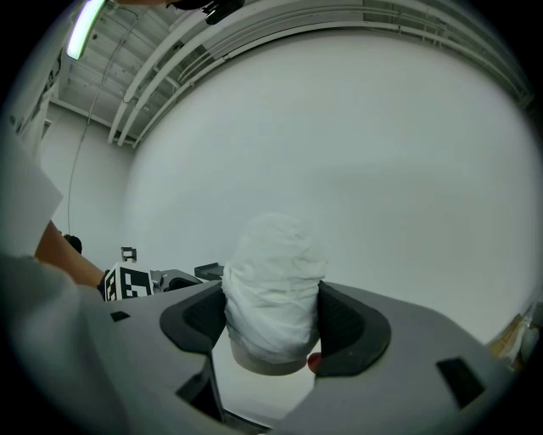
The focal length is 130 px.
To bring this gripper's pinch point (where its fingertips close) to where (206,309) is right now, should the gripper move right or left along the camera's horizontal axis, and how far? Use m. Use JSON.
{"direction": "left", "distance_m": 0.034}

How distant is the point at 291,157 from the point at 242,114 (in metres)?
0.327

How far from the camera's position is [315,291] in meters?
0.090

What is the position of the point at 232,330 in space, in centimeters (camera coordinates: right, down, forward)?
(-3.0, 9.2, 8.2)

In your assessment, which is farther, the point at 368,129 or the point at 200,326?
the point at 368,129

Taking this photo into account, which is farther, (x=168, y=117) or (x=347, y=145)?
(x=168, y=117)

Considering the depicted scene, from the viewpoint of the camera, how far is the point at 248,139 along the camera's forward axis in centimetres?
39.1

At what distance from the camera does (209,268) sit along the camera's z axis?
330 mm

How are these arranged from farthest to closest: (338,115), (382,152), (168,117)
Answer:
(168,117) → (338,115) → (382,152)

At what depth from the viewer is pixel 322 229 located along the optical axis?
274 millimetres

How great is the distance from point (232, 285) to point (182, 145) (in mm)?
821

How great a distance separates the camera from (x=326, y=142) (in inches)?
11.52

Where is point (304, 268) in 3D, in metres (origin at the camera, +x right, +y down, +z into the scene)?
(0.025, 0.038, 0.089)

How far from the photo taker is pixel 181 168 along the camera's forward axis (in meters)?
0.536

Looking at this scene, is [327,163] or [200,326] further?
[327,163]

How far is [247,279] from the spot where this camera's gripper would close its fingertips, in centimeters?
2.6

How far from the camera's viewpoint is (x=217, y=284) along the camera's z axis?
0.091 metres

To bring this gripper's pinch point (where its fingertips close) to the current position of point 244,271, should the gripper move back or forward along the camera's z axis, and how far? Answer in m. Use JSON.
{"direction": "back", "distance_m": 0.020}

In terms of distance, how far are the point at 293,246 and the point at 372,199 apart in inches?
10.36

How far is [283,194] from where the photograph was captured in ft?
1.045

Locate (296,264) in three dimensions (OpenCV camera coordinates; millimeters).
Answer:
(19, 34, 88)

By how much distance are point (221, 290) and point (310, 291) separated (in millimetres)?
68

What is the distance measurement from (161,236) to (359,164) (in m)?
0.849

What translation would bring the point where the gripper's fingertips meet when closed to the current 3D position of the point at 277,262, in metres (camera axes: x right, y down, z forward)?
(0.012, -0.021, -0.020)

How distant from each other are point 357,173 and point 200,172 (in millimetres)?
530

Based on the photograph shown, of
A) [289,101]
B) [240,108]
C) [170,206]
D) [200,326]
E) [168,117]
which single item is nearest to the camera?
[200,326]

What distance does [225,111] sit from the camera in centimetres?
48.5
